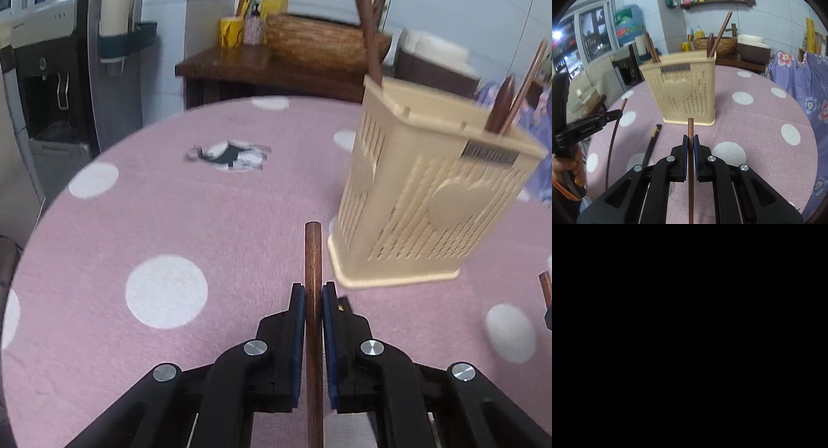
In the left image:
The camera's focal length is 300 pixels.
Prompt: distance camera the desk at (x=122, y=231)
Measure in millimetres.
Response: Estimated at 260 millimetres.

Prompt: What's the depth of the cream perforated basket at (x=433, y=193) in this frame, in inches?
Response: Maybe 6.6 inches.

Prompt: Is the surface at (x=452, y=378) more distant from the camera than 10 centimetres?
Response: No.

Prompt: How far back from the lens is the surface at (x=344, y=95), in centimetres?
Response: About 67.4 centimetres.

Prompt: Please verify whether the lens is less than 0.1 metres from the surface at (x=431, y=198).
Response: No.

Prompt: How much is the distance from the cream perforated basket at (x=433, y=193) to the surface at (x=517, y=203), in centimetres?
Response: That's roughly 36.2 centimetres.

